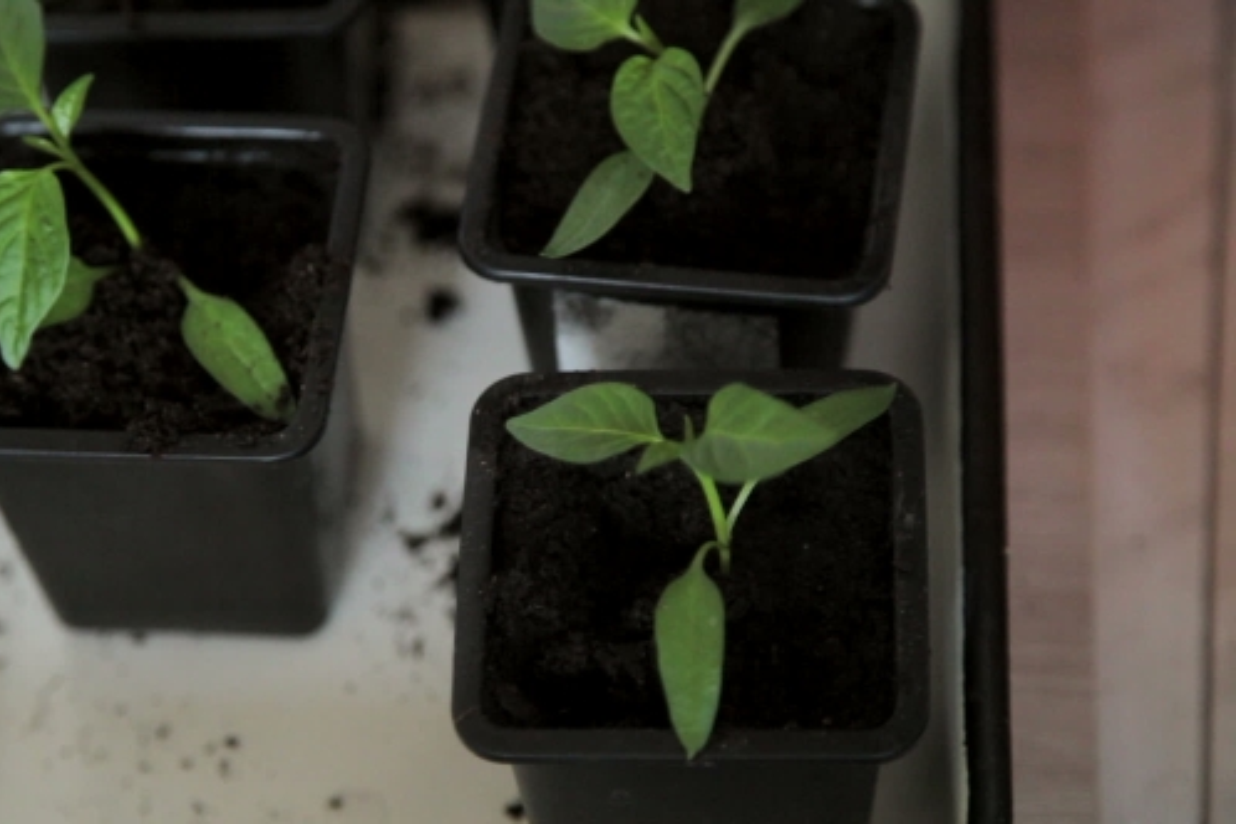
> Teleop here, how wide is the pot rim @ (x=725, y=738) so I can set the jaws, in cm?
Looks like 6.9 centimetres.
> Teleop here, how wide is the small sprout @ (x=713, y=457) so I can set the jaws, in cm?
Looks like 5.3 centimetres.
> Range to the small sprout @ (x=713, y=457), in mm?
Roughly 366 millimetres.
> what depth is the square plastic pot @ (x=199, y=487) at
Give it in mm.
I'd estimate 429 millimetres.
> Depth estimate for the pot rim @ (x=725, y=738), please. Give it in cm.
Close to 37.6 centimetres.
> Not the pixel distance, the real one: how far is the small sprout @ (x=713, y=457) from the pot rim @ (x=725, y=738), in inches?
About 1.7 inches.
